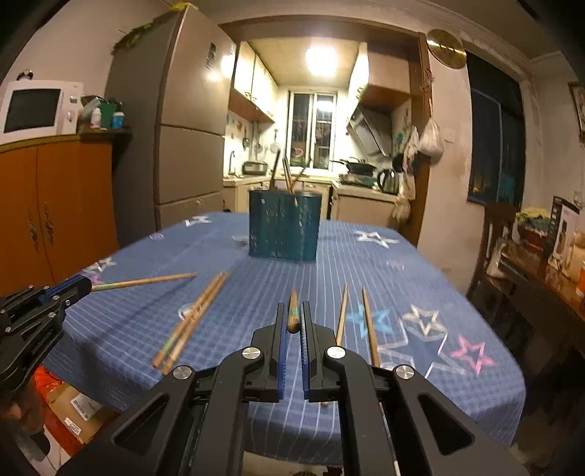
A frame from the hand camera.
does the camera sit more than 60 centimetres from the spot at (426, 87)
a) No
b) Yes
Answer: b) Yes
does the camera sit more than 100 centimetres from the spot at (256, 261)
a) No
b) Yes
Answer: a) No
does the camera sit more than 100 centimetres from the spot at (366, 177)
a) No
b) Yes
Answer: b) Yes
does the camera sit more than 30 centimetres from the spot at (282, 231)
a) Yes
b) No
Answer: a) Yes
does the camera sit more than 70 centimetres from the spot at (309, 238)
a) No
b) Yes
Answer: a) No
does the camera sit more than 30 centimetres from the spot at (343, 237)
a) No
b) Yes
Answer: b) Yes
